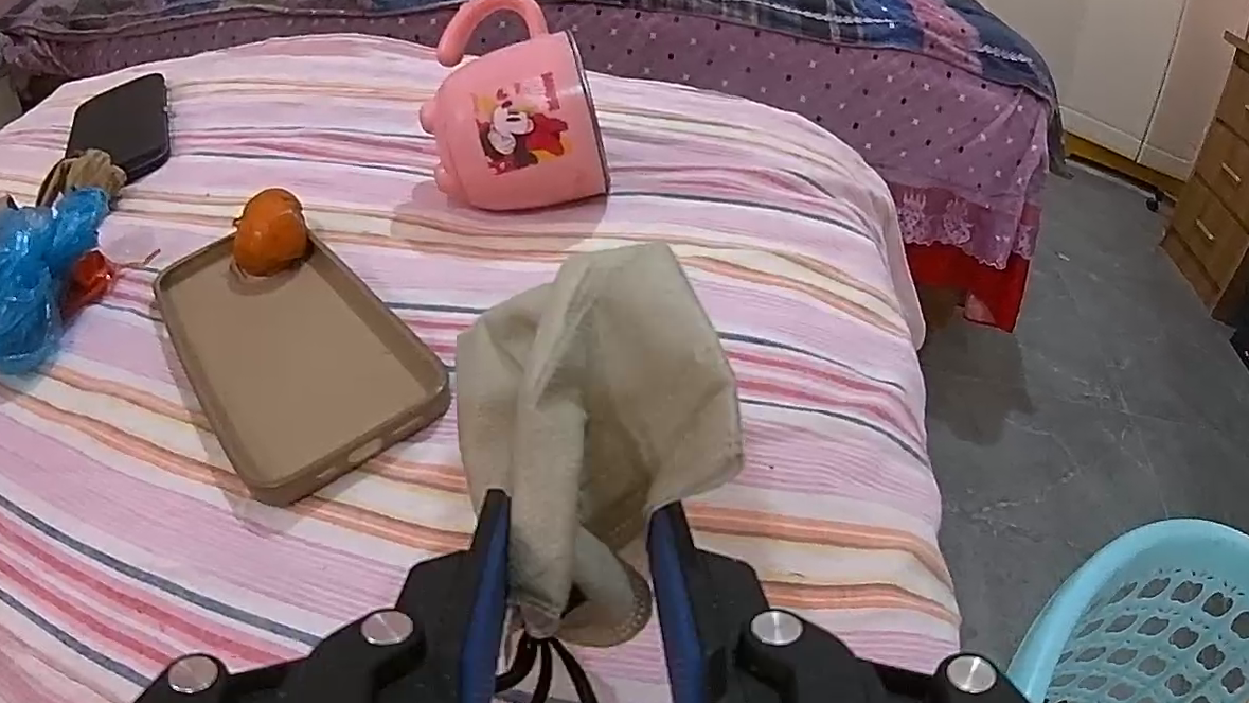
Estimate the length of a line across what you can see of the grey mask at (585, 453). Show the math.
True span ≈ 5.6 cm
Opposite edges: (470, 498), (737, 394)
Span in pixels = √((737 − 470)² + (498 − 394)²) = 287 px
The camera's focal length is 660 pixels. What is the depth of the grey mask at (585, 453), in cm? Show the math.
Distance from the camera = focal length × true span / span in pixels = 660 × 5.6 / 287 = 12.9 cm
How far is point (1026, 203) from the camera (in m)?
0.705
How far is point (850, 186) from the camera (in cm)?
32.7
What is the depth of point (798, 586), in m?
0.159
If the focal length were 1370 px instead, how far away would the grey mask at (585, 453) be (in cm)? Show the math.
Distance from the camera = focal length × true span / span in pixels = 1370 × 5.6 / 287 = 26.7 cm
